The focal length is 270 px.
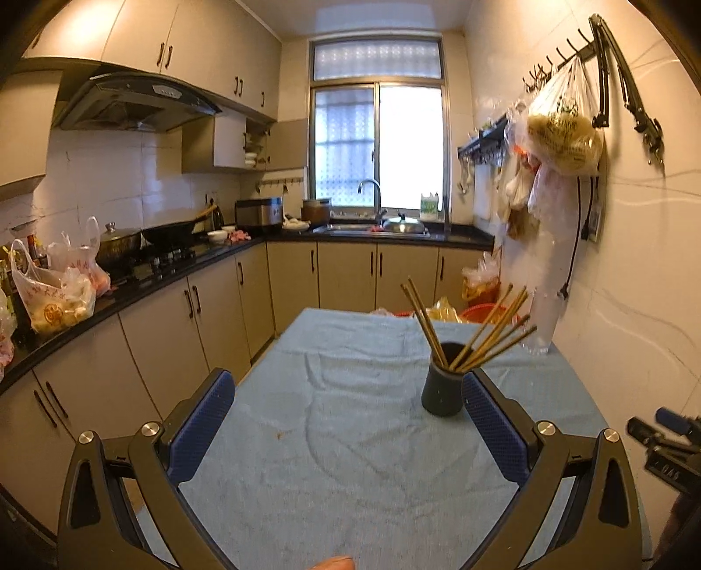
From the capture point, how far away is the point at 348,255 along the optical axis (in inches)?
63.45

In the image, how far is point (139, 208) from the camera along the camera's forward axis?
112.0cm

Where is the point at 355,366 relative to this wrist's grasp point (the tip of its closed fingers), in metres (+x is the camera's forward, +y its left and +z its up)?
(0.386, -0.013, -0.111)

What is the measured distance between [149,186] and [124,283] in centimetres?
73.2

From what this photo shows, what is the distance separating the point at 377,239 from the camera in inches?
60.81

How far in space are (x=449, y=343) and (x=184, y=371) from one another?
1088mm

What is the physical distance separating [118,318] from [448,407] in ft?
3.145

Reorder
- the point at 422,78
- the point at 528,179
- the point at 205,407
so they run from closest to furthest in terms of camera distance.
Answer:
the point at 205,407, the point at 528,179, the point at 422,78

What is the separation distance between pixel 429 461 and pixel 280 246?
1.559 meters

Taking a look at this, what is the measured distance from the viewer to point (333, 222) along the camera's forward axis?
207.5 cm

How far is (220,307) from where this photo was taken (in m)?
1.255

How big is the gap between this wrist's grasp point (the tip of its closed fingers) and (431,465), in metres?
0.282

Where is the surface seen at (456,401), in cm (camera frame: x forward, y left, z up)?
(36.9, -16.6, -16.8)

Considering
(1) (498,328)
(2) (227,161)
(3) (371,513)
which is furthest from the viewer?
(2) (227,161)

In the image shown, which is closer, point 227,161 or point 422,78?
point 227,161

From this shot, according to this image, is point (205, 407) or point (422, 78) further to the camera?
point (422, 78)

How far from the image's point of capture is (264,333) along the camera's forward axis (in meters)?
1.764

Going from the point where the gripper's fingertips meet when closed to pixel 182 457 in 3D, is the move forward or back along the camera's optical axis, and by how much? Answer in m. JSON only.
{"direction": "back", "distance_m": 0.070}

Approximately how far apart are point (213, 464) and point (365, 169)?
2.177 m

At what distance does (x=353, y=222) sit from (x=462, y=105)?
1.321 meters

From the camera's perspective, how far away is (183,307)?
38.74 inches

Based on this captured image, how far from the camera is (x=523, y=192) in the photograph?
32.95 inches

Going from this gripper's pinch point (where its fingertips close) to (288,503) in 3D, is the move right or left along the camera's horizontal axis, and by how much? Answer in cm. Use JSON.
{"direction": "left", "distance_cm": 7.1}

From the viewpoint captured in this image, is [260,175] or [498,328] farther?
[260,175]

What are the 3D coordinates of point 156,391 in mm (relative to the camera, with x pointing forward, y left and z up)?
(809, 756, -391)

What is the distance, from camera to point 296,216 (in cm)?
211.2

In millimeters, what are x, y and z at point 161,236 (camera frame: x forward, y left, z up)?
(1082, 929, 276)
